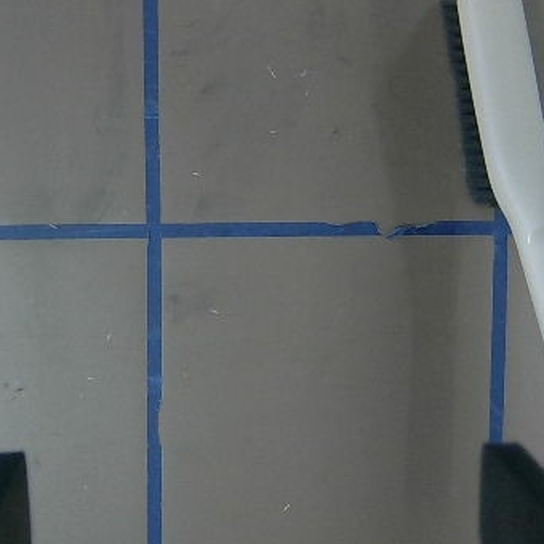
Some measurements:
Operator: In which direction and by how much should the end effector translate sideways to align with the brush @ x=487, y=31? Answer in cm. Answer in JSON. Use signs: + is left.
Robot: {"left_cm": -16.5}
Operator: Operator here: in the gripper camera, should I jog up or down to aim at the brush? Answer in JSON.
Robot: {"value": "up"}
Operator: How far does the hand have to reach forward to get level with the brush? Answer in cm. Answer in JSON.
Robot: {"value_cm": 31.1}
